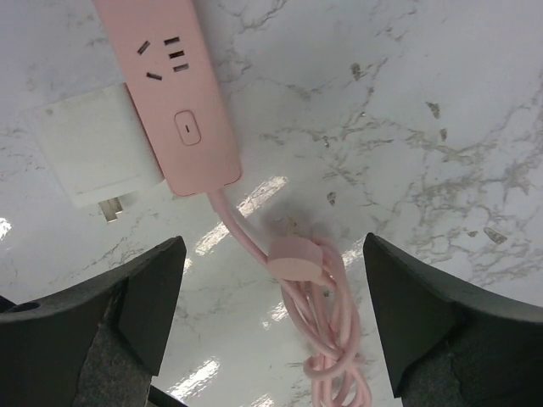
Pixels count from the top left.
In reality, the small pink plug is 3.4cm wide.
